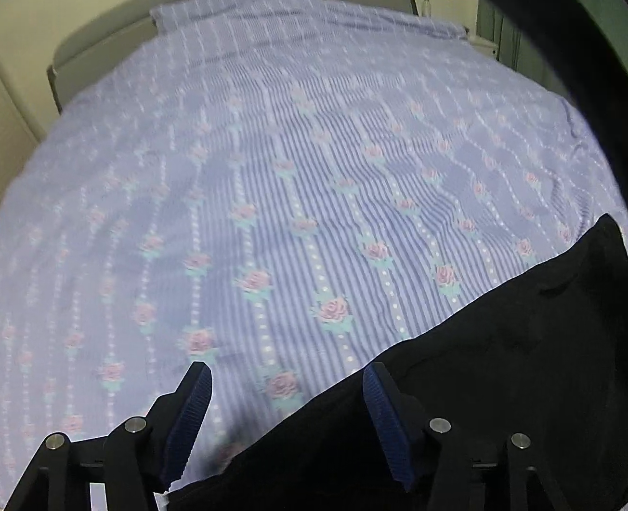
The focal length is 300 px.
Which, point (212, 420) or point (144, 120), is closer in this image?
point (212, 420)

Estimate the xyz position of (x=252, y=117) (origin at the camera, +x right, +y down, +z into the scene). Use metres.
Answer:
(-0.083, -0.201, 0.386)

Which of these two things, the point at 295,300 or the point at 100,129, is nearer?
the point at 295,300

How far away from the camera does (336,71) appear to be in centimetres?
47.6

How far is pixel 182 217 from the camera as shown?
285 millimetres

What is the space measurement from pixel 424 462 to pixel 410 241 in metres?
0.201

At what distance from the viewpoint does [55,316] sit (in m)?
0.230

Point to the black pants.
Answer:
[507,379]

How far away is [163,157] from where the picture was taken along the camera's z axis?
0.363m

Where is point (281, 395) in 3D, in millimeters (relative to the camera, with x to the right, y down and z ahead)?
(-19, 88, 170)

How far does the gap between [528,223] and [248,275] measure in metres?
0.288

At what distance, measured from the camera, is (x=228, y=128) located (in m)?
0.378

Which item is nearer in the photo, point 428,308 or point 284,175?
point 428,308

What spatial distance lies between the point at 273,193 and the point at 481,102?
0.403 metres

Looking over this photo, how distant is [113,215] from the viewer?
30.7 centimetres

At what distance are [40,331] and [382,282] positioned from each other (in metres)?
0.372

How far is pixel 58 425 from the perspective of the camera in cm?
16.3

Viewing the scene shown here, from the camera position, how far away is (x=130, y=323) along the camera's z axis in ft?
0.720
